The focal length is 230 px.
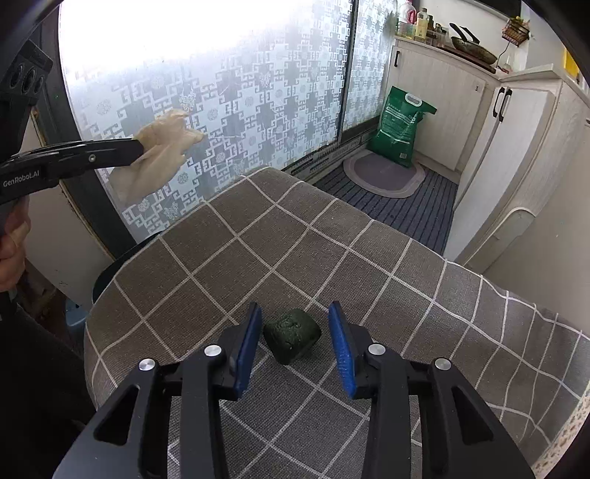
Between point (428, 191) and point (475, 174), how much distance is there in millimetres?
347

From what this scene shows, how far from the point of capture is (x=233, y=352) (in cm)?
7.7

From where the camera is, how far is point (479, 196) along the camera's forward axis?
1.574 ft

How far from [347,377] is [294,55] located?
0.71 m

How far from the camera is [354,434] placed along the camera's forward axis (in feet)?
0.28

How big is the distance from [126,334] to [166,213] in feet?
1.46

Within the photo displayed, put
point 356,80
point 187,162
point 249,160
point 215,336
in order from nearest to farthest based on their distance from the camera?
point 215,336, point 187,162, point 249,160, point 356,80

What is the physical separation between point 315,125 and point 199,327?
32.18 inches

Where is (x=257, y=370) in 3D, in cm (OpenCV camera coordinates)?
(-1.9, 6.5, 10.7)

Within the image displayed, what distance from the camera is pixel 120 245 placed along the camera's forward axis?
382 mm

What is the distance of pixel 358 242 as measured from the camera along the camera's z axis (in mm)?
145

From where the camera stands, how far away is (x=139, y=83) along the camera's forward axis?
0.799ft

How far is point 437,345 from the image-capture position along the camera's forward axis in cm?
10.8

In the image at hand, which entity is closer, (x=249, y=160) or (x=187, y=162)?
(x=187, y=162)

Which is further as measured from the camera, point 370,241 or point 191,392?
point 370,241

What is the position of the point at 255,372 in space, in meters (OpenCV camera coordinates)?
(-0.020, 0.065, 0.106)

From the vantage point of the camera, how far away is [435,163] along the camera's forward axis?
3.498 feet

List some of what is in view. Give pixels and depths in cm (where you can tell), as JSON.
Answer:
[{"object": "dark green wad", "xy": [291, 333], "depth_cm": 9.7}, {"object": "grey checked tablecloth", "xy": [257, 240], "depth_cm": 15.0}, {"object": "patterned glass door", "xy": [240, 92]}]
